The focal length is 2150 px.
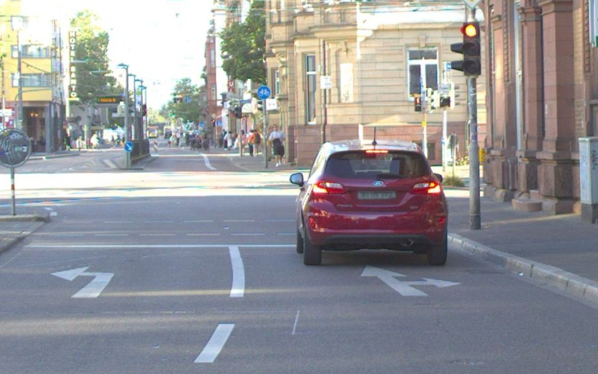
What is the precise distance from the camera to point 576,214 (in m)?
34.9

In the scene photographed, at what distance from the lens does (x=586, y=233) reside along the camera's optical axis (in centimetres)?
2990

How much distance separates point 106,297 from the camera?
2049 cm

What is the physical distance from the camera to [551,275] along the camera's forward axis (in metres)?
23.3

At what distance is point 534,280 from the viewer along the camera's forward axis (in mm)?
23235

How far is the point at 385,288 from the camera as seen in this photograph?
21791 millimetres

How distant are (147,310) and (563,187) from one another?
17.7 meters

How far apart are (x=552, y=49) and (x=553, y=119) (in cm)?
122

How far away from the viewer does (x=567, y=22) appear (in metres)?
35.6

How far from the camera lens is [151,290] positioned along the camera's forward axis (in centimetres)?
2143

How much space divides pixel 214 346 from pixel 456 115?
5806cm

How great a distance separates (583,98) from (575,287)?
13.6m

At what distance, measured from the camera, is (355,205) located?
24.7 m

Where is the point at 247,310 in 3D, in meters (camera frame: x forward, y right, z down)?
(19.14, -0.45, 1.08)

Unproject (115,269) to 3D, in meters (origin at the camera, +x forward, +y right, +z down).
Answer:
(24.70, -2.10, 0.94)

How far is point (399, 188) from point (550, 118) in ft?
45.0

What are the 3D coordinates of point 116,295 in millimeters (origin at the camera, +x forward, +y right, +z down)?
(20551, -1732, 1023)
